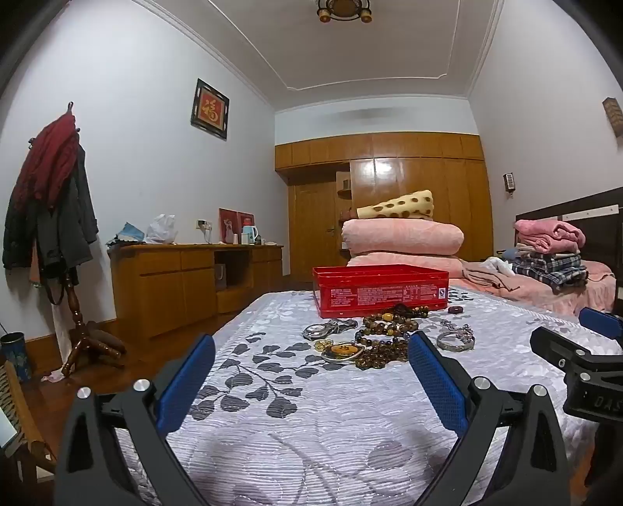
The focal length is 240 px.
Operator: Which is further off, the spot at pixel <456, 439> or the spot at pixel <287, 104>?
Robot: the spot at pixel <287, 104>
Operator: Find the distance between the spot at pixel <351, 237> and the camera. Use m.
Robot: 1.23 meters
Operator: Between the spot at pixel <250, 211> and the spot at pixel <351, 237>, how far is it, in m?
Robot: 2.41 meters
